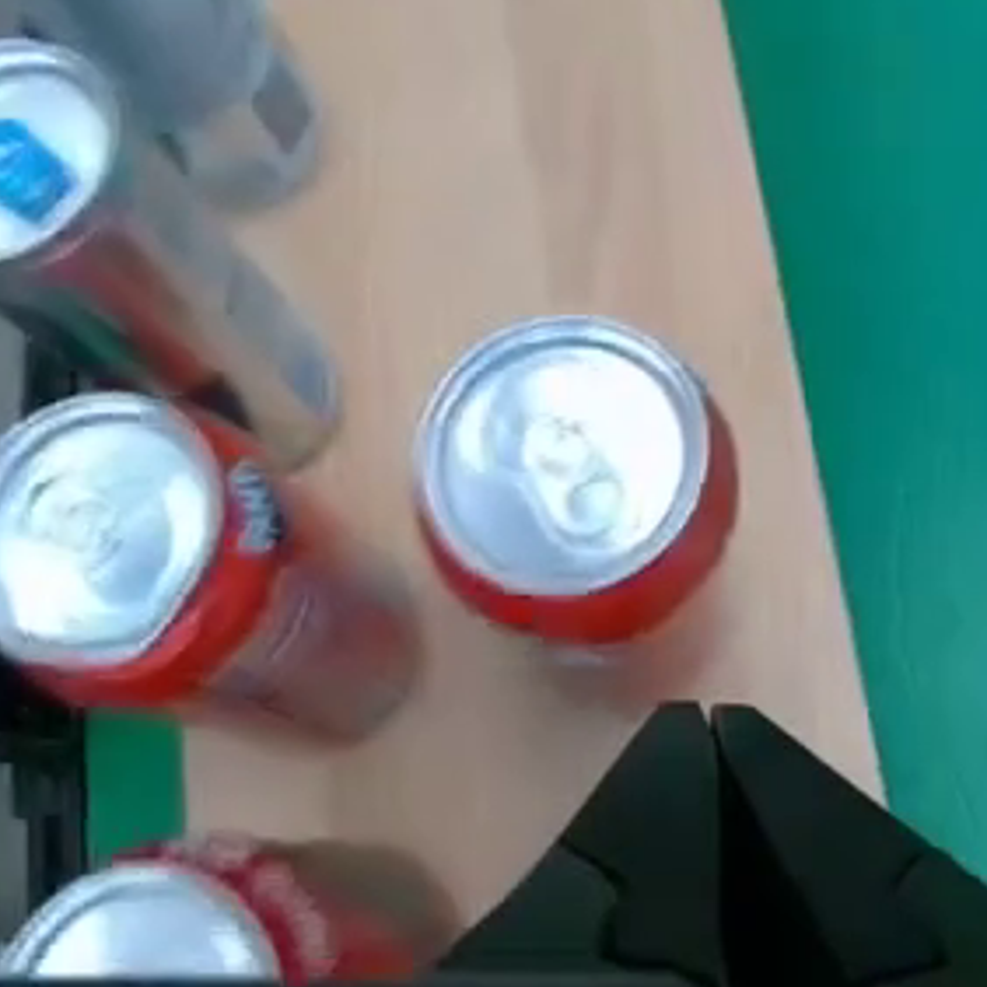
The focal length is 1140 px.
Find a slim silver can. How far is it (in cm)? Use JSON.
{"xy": [22, 190], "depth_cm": 22.5}
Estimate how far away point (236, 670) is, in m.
0.226
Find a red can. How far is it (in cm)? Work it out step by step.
Position in the image: (173, 589)
Edge pixels: (169, 709), (206, 421)
Size in the image = √((206 - 169)² + (709 - 421)²) = 290 px
Real size ≈ 5.6 cm
Depth = focal length · real size / size in the image = 1140 · 5.6 / 290 = 22.0 cm
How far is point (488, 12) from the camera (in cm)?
38.6
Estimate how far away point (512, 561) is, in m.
0.203
